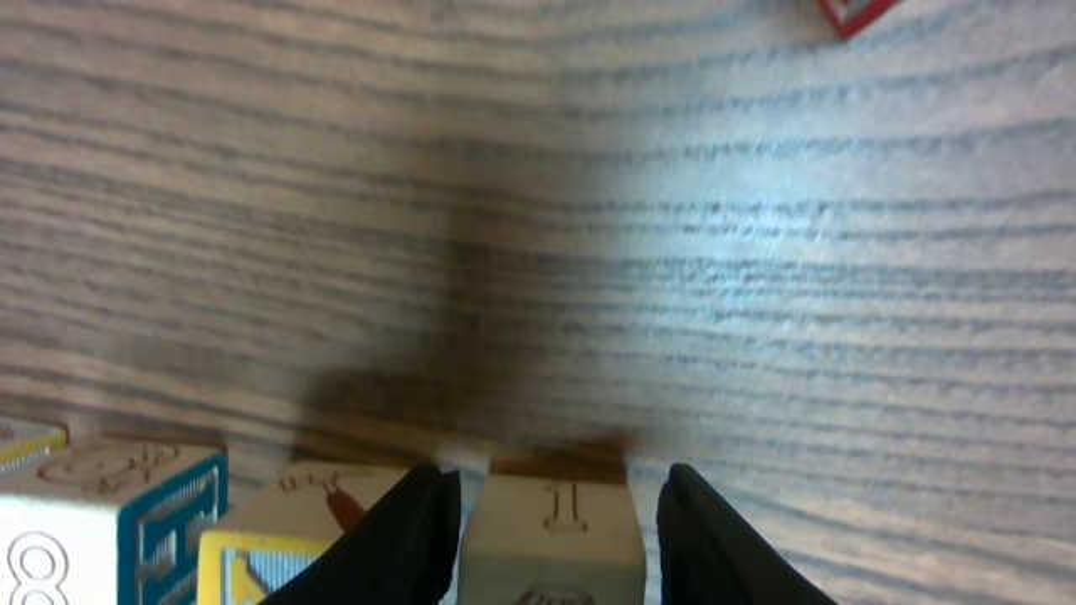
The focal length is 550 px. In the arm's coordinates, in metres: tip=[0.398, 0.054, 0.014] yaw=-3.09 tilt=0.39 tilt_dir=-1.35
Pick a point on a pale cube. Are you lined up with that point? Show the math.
Pale cube: at (555, 552)
Where the gripper would land: (534, 493)
Error right in the picture ≈ 0.004 m
Error up in the picture ≈ -0.005 m
Picture right, in the arm's axes = (cos(yaw), sin(yaw)) = (cos(-3.09), sin(-3.09)) = (-0.999, -0.052)
Picture up, in the arm's axes = (-sin(yaw), cos(yaw)) = (0.052, -0.999)
Move = error right · picture right + error up · picture up = 0.004 · (-0.999, -0.052) + (-0.005) · (0.052, -0.999) = (-0.004, 0.005) m
Goal = tip + move = (0.398, 0.054) + (-0.004, 0.005) = (0.394, 0.059) m
Length of the move = √((-0.004)² + 0.005²) = 0.006 m
Lined up (within 0.02 m)? 0.006 < 0.02, so yes
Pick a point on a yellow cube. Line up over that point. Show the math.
Yellow cube: at (271, 538)
Where the gripper would land: (534, 493)
Error right in the picture ≈ -0.042 m
Error up in the picture ≈ -0.005 m
Picture right, in the arm's axes = (cos(yaw), sin(yaw)) = (cos(-3.09), sin(-3.09)) = (-0.999, -0.052)
Picture up, in the arm's axes = (-sin(yaw), cos(yaw)) = (0.052, -0.999)
Move = error right · picture right + error up · picture up = -0.042 · (-0.999, -0.052) + (-0.005) · (0.052, -0.999) = (0.042, 0.007) m
Goal = tip + move = (0.398, 0.054) + (0.042, 0.007) = (0.440, 0.061) m
Length of the move = √(0.042² + 0.007²) = 0.043 m
Lined up already (within 0.02 m)? 0.043 ≥ 0.02, so no
